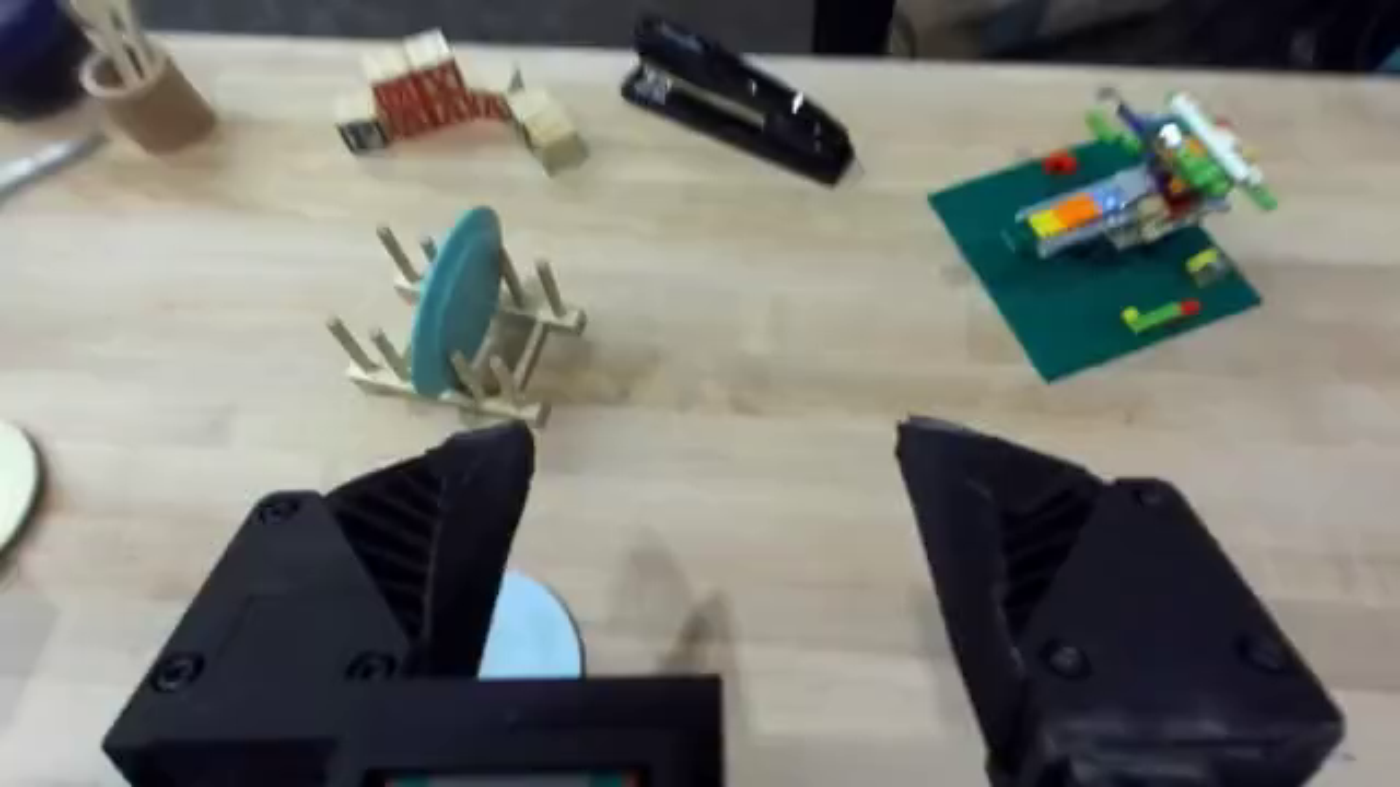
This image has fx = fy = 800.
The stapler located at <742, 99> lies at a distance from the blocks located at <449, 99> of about 0.215m.
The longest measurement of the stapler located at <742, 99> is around 0.168m.
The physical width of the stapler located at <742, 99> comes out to 0.056m.
